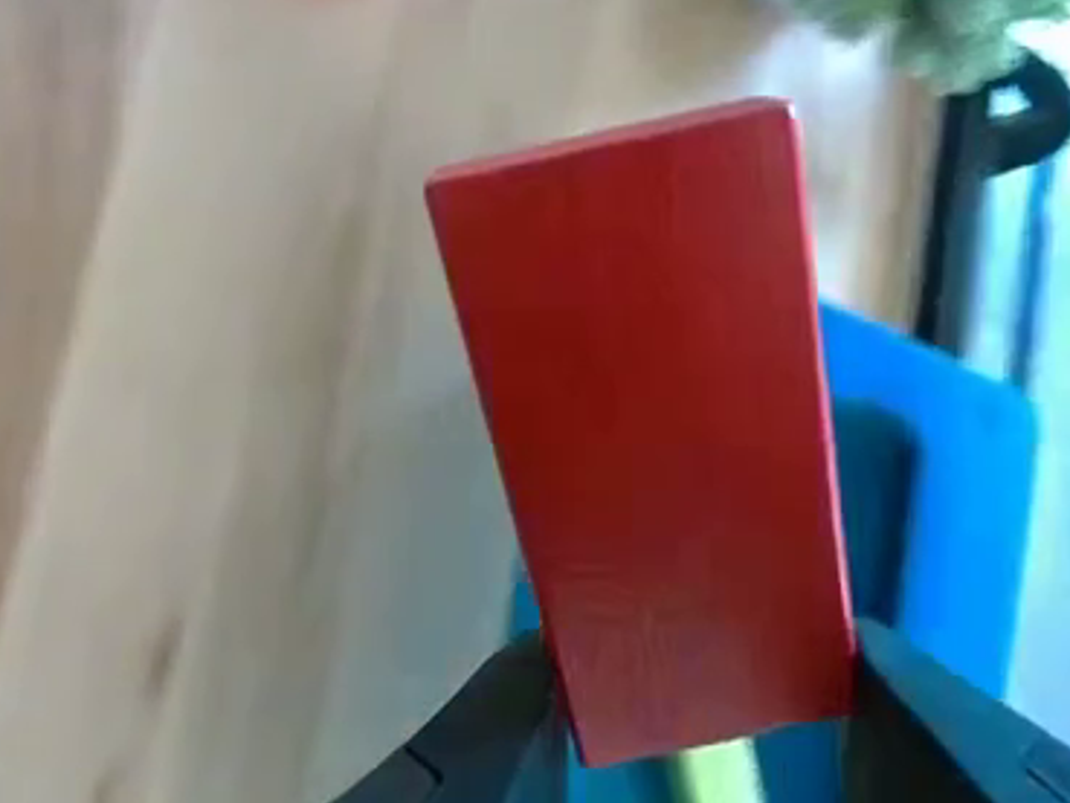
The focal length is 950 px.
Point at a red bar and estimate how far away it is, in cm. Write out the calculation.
Position in the image: (659, 415)
Edge pixels: (606, 130), (741, 736)
Size in pixels = sqrt((741 - 606)^2 + (736 - 130)^2) = 621 px
True size: about 6.1 cm
Distance from the camera = focal length * true size / size in pixels = 950 * 6.1 / 621 = 9.3 cm
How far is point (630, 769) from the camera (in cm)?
34.4
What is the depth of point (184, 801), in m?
0.261
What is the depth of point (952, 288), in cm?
43.7
